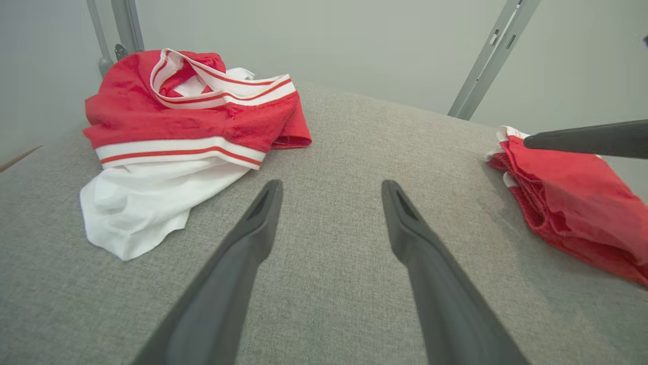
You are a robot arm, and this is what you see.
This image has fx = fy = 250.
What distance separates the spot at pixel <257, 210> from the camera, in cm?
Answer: approx. 9.0 cm
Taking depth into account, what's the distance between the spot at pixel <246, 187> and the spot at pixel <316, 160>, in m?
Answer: approx. 0.078 m
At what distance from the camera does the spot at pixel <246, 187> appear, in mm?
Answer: approx. 218 mm
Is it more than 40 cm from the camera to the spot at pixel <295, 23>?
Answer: yes
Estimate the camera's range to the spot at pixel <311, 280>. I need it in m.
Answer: approx. 0.172 m
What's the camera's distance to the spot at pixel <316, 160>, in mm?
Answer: approx. 261 mm
